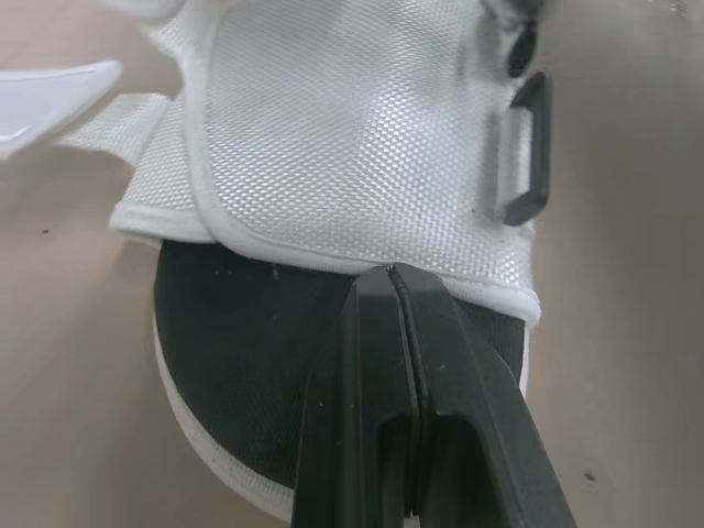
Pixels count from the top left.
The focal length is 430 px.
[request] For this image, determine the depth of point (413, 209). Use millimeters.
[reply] 100 millimeters
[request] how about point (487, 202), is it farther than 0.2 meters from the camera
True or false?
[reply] false
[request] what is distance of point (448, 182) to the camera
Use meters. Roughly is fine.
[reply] 0.11 meters
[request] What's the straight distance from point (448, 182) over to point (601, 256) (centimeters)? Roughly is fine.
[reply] 6 centimeters
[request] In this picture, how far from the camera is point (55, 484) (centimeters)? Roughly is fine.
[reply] 10 centimeters
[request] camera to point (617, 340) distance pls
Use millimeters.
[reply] 112 millimeters
